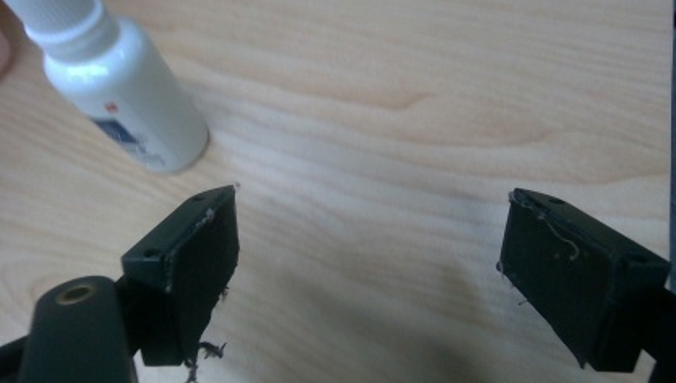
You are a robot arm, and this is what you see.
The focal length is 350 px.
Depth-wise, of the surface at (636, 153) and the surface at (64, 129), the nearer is the surface at (636, 153).
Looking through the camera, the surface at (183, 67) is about 7 in away.
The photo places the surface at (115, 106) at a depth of 4 in.
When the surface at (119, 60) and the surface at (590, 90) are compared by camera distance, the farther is the surface at (590, 90).
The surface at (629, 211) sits 5 in from the camera.
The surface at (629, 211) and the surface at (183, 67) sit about 8 in from each other.
